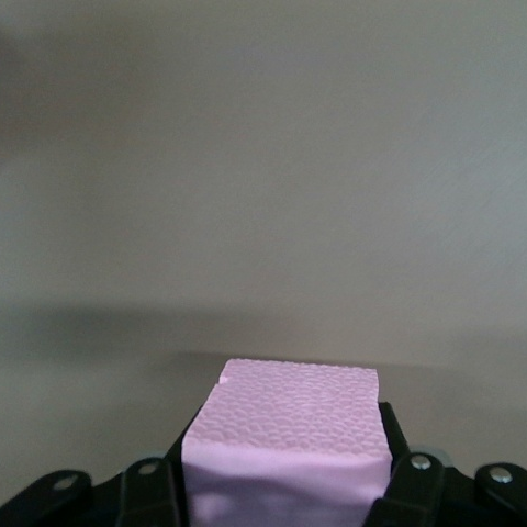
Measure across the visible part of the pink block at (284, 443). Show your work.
Physical size: about 5.4 cm
Endpoints: (182, 443), (387, 443)
Size in pixels = 387 - 182 = 205 px
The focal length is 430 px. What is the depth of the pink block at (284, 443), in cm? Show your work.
Depth = focal length * physical size / size in pixels = 430 * 5.4 / 205 = 11.3 cm
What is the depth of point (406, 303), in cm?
22.2
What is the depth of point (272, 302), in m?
0.223
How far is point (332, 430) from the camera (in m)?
0.117
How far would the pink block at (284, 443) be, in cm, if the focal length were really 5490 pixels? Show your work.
Depth = focal length * physical size / size in pixels = 5490 * 5.4 / 205 = 144.6 cm
